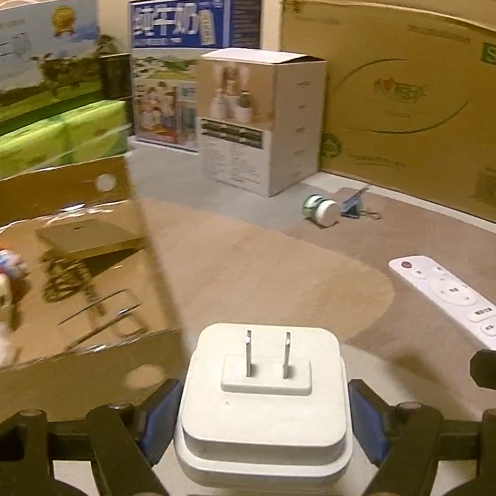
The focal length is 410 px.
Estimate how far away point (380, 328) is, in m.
0.340
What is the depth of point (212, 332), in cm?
15.0
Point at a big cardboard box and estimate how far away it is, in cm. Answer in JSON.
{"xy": [112, 369], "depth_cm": 23.0}
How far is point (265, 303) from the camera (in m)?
0.358
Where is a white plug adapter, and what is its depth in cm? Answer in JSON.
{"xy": [263, 418], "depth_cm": 12.0}
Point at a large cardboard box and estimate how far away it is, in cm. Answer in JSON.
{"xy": [434, 105], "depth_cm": 47.0}
